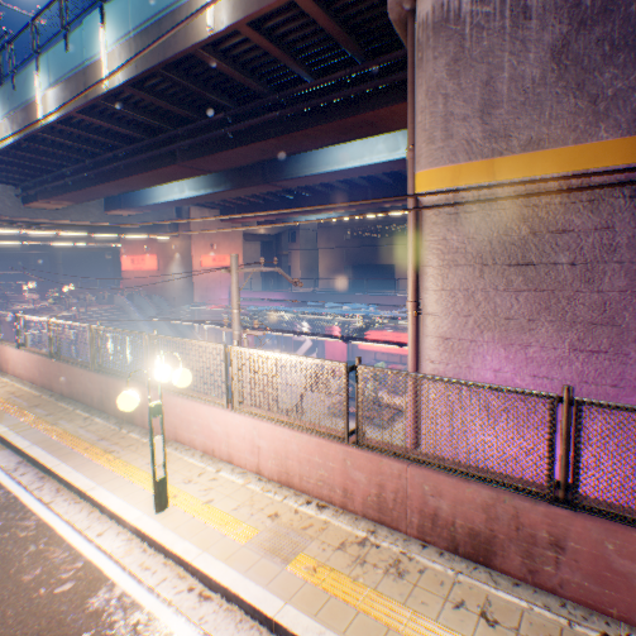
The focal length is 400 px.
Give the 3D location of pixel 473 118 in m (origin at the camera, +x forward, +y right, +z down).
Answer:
(5.89, 2.25, -2.93)

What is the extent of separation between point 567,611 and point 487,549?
855mm

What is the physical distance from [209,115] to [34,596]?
48.7 feet

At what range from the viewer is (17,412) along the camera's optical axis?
33.5ft

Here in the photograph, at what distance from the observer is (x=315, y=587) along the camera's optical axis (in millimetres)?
4733

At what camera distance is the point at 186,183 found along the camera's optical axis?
24.2 m

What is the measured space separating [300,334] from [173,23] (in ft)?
39.4

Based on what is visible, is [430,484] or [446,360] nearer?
[430,484]

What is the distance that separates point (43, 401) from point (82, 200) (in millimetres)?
17528

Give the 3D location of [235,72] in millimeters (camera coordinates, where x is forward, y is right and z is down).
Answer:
(11414, -2418, -7163)

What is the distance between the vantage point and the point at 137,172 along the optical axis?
58.6 ft

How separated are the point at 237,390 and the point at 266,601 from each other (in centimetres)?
327

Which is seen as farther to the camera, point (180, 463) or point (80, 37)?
point (80, 37)

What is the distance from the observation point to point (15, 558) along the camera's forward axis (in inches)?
214

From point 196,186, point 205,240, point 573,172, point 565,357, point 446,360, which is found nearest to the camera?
point 573,172

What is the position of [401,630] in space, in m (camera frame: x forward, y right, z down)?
(4.21, 0.82, 3.11)

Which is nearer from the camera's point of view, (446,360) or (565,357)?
(565,357)

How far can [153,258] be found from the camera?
39.6 metres

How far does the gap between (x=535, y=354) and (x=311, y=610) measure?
434cm

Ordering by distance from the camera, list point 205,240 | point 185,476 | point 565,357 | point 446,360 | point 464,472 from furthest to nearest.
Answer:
point 205,240 → point 185,476 → point 446,360 → point 565,357 → point 464,472

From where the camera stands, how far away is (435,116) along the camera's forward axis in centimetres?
620

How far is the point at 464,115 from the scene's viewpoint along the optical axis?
5949 mm

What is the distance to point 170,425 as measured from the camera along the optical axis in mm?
8476
